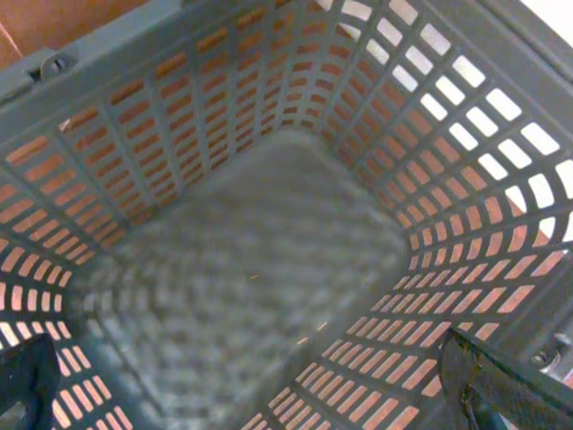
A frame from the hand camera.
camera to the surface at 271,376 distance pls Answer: 41 centimeters
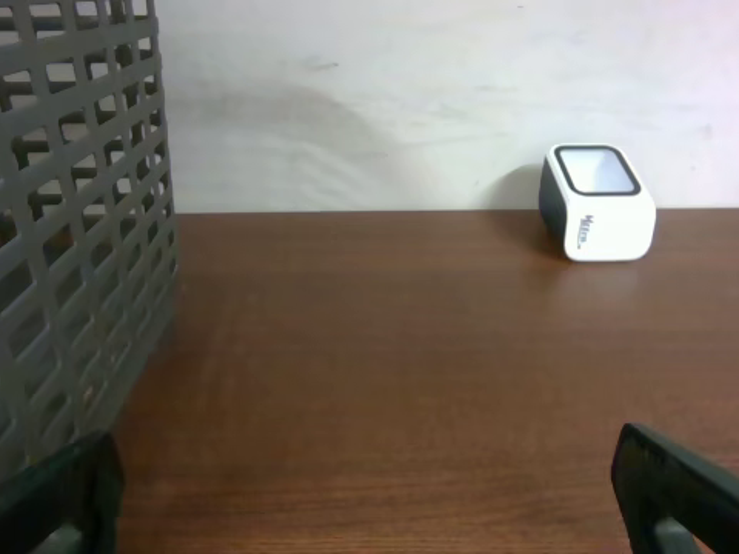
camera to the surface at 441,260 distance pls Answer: 52 centimeters
